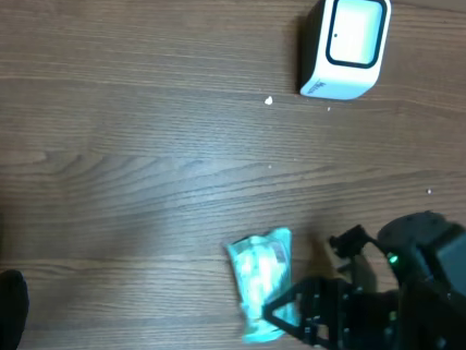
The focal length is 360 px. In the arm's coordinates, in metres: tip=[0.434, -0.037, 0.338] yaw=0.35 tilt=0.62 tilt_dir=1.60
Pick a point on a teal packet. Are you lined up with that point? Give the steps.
Teal packet: at (258, 253)
Where the gripper would land, going straight down: (143, 227)
Error right in the image ≈ 0.137 m
Error up in the image ≈ -0.029 m
Image right, in the arm's axes = (cos(yaw), sin(yaw)) = (cos(0.35), sin(0.35)) = (0.939, 0.343)
Image up, in the arm's axes = (-sin(yaw), cos(yaw)) = (-0.343, 0.939)
Move = error right × image right + error up × image up = 0.137 × (0.939, 0.343) + (-0.029) × (-0.343, 0.939) = (0.139, 0.020) m
Goal = tip + move = (0.434, -0.037) + (0.139, 0.020) = (0.573, -0.017) m
Distance to move = √(0.139² + 0.020²) = 0.140 m
Lined up (within 0.02 m)? 0.140 ≥ 0.02, so no
